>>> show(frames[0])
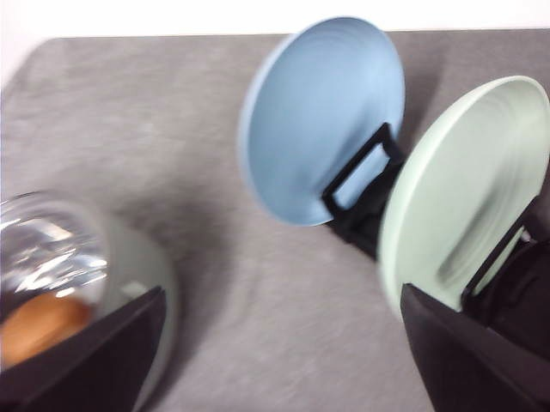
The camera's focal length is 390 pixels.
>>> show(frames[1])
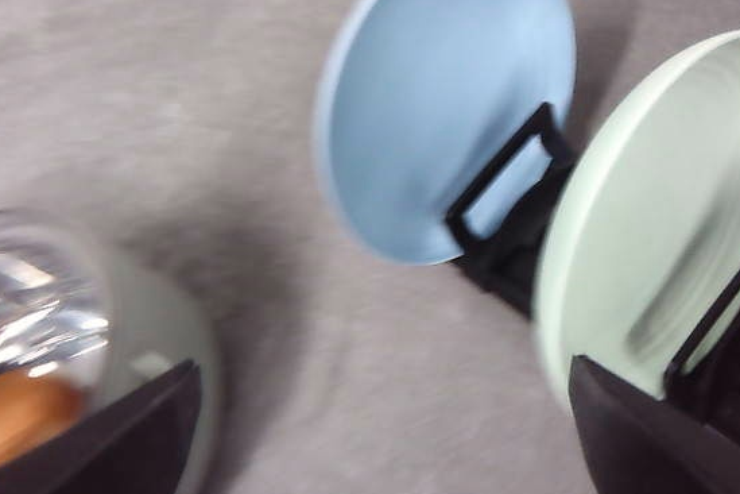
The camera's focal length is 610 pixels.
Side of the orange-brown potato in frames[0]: left.
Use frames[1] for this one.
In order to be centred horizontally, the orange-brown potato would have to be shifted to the right.
